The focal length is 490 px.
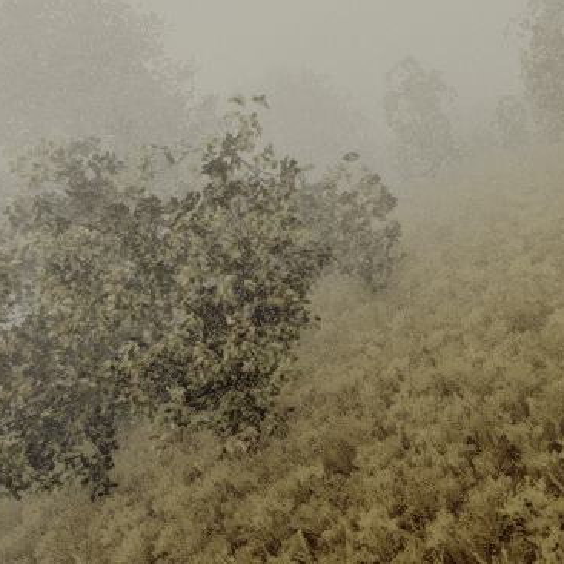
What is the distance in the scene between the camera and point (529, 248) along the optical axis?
11.8 metres

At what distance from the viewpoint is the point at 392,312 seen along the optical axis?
40.9 ft

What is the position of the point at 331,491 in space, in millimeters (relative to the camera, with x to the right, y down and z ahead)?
(759, 2956, 7495)

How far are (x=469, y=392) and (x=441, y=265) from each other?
7.21m

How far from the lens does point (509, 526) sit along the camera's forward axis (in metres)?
5.47

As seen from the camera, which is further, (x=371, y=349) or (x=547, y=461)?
(x=371, y=349)

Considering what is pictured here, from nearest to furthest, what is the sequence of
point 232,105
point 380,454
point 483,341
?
point 380,454
point 483,341
point 232,105

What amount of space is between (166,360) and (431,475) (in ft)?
15.0

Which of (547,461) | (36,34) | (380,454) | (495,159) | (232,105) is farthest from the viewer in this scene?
(232,105)

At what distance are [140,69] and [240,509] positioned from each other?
1894cm

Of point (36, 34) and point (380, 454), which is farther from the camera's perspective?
point (36, 34)

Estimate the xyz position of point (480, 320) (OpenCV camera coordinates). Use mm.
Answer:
(3781, 704, 9118)

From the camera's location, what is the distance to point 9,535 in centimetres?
1110

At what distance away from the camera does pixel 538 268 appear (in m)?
10.0

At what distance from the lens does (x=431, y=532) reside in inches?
228

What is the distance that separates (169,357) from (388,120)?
2391cm

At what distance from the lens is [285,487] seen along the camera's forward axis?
7340 millimetres

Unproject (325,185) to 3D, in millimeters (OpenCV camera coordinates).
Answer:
(1289, -2855, 14006)

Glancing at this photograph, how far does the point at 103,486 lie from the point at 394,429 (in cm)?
541

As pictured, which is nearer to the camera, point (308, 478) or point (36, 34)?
point (308, 478)

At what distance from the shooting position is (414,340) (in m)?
9.69

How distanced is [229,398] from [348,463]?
2081mm

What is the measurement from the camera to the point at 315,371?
11.4m
